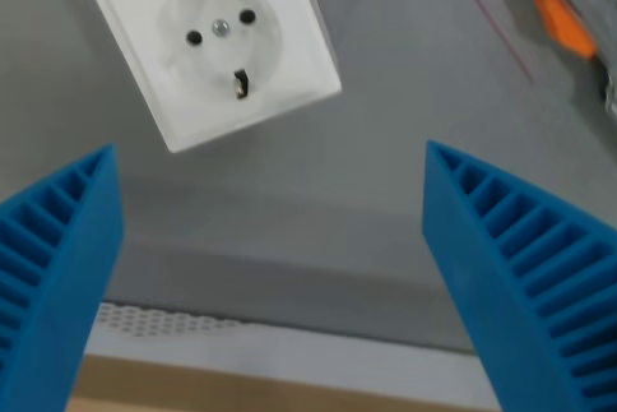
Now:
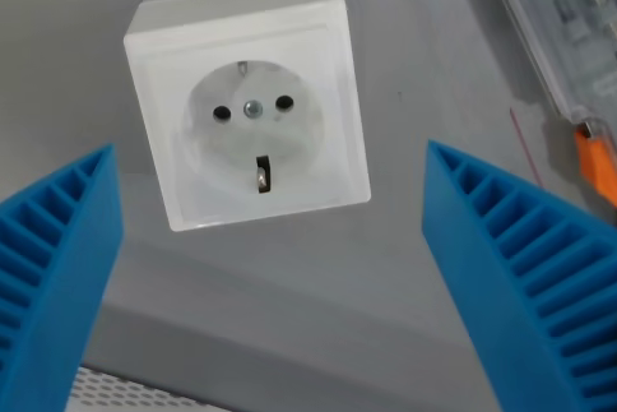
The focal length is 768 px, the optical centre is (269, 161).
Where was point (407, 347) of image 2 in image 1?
[423, 234]
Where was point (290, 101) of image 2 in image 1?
[252, 14]
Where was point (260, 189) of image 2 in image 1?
[239, 96]
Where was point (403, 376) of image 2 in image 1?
[426, 263]
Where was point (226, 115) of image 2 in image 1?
[198, 39]
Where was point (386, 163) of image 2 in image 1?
[363, 62]
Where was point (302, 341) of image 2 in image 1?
[325, 246]
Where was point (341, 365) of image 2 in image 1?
[365, 262]
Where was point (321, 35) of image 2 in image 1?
out of view
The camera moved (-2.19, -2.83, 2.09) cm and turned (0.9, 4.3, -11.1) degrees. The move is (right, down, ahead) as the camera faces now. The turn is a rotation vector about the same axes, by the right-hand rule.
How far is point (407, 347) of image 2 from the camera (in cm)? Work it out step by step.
Same point in image 1: (423, 234)
Lens distortion: small
Without the rotation = (423, 234) rotated by (-0.9, -4.3, 11.1) degrees = (347, 268)
Parallax in y = 268 − 347 = -79 px
Pixels from centre = 268 − 161 = 107 px
Depth = (focal length × move down − pixels from centre × move ahead) / parallax = (768 × (-2.83) − 107 × 2.09) / (-79) = (-2173.44 − 223.63) / (-79) = -2397.07 / (-79) = 30.3 cm
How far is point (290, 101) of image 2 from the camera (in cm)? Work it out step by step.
Same point in image 1: (252, 14)
Lens distortion: small
Without the rotation = (252, 14) rotated by (-0.9, -4.3, 11.1) degrees = (222, 20)
Parallax in y = 20 − 101 = -81 px
Pixels from centre = 20 − 161 = -141 px
Depth = (focal length × move down − pixels from centre × move ahead) / parallax = (768 × (-2.83) − (-141) × 2.09) / (-81) = (-2173.44 − (-294.69)) / (-81) = -1878.75 / (-81) = 23.2 cm
